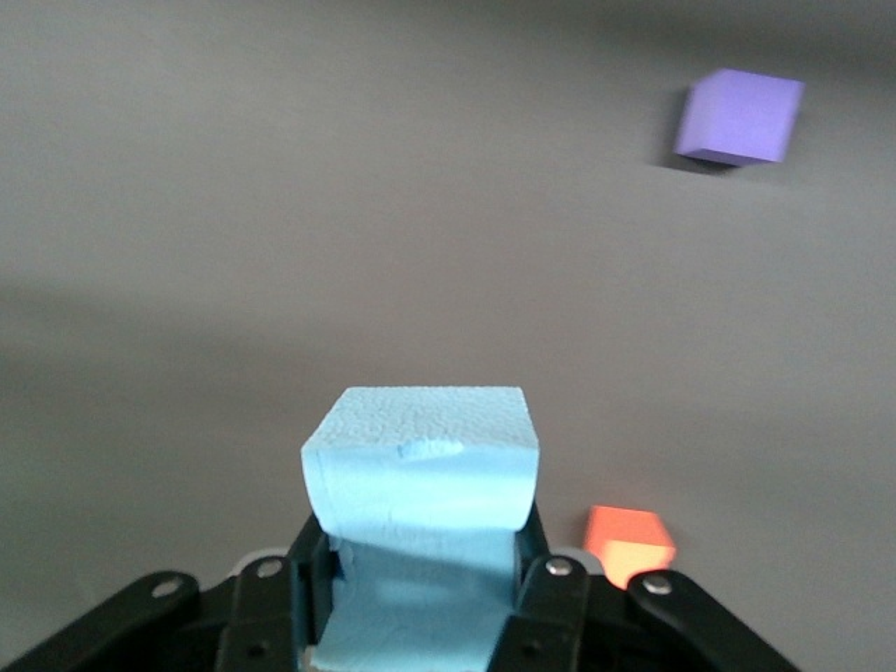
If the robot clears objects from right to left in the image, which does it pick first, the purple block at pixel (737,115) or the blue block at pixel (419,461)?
the purple block
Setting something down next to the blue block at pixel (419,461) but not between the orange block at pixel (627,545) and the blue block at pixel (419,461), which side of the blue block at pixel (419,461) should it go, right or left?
left
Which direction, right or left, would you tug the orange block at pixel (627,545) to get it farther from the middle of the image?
right
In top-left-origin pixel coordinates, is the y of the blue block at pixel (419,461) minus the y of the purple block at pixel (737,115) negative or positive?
positive
